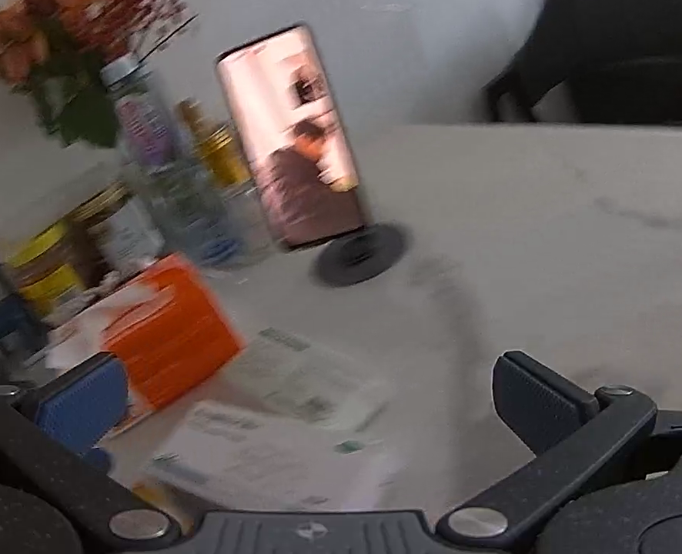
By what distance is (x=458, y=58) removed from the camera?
994 millimetres

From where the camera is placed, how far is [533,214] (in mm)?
439

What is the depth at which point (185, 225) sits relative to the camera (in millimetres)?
575

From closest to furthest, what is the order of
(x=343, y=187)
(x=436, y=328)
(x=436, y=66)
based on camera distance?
1. (x=436, y=328)
2. (x=343, y=187)
3. (x=436, y=66)

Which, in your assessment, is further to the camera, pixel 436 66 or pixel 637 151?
pixel 436 66

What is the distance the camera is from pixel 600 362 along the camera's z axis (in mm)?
295

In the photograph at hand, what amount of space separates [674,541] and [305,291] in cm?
43.4

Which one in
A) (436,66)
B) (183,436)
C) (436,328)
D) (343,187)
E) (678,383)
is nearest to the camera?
(678,383)

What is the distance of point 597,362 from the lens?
0.30 m

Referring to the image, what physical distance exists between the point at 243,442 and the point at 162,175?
31.9 centimetres

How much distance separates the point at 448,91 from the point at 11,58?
2.450ft

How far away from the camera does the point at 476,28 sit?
1.01 metres

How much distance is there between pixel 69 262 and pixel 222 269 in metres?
0.17

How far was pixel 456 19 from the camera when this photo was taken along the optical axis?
976 mm

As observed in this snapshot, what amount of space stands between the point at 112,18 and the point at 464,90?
699 millimetres

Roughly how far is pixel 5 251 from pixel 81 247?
8.6 centimetres

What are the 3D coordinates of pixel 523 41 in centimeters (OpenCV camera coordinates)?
(39.4, -49.0, 110.8)

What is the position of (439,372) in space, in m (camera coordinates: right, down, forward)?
(0.060, 0.059, 0.345)

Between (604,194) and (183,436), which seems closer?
(183,436)

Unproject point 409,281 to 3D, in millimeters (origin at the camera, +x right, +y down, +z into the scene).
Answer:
(52, 4, 436)

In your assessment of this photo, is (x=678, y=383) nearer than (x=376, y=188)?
Yes

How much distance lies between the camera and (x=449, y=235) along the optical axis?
0.46 metres

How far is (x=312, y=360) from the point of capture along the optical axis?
1.198 feet
